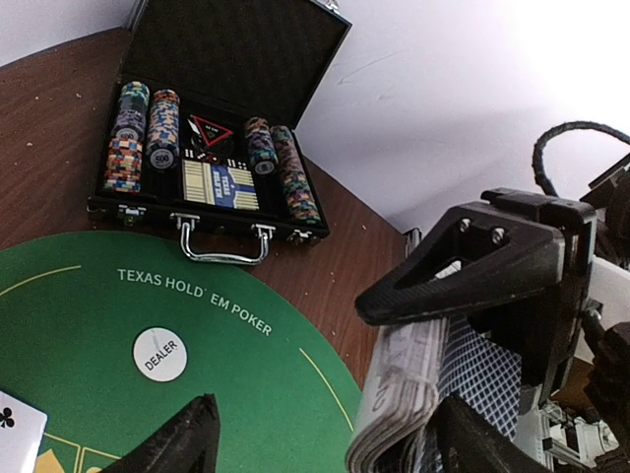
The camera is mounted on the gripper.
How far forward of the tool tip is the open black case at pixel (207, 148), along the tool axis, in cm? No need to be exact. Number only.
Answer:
34
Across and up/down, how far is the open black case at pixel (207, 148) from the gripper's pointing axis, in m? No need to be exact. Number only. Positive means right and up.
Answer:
[-0.15, 0.04]
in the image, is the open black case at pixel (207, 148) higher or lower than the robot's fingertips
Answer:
higher
